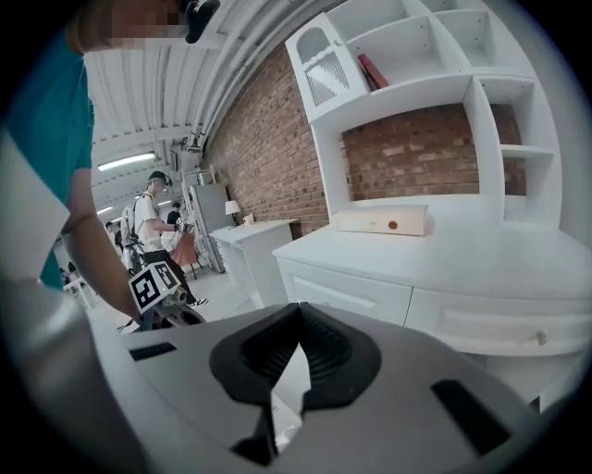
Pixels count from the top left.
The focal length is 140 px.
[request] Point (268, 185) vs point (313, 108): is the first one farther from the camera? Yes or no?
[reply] yes
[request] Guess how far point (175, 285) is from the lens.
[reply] 22.0 centimetres
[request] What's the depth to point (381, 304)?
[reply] 24.3 centimetres
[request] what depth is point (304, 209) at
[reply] 119.9 centimetres
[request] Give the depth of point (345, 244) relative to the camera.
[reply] 39.6 centimetres
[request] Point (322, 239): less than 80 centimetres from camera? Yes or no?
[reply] yes
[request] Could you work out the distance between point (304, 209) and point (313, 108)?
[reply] 77.7 centimetres
